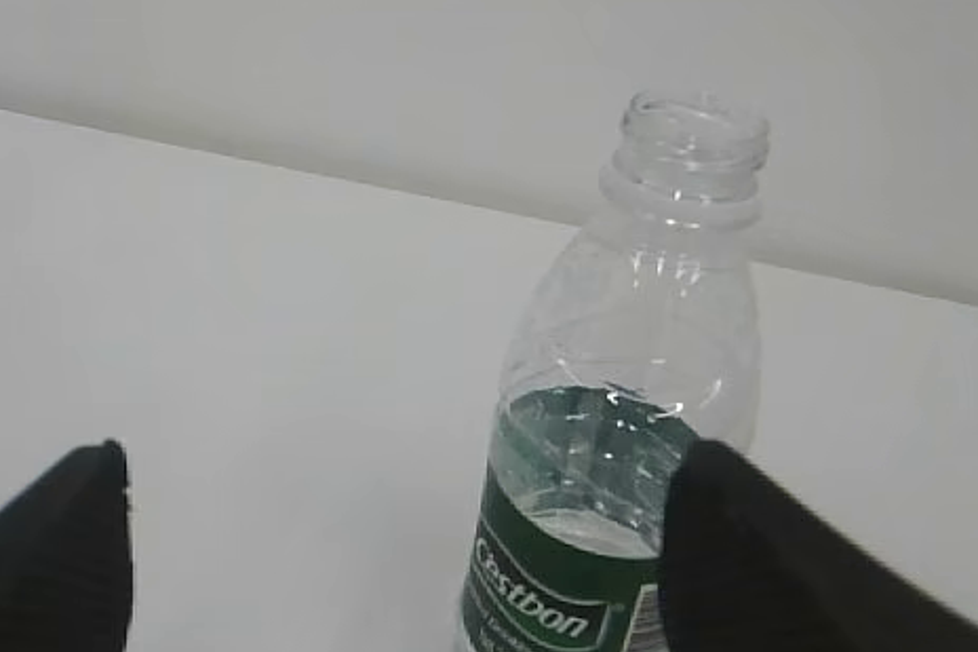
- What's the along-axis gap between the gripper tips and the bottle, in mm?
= 81
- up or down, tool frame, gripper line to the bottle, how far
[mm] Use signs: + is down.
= 64
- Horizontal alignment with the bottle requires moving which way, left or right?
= right
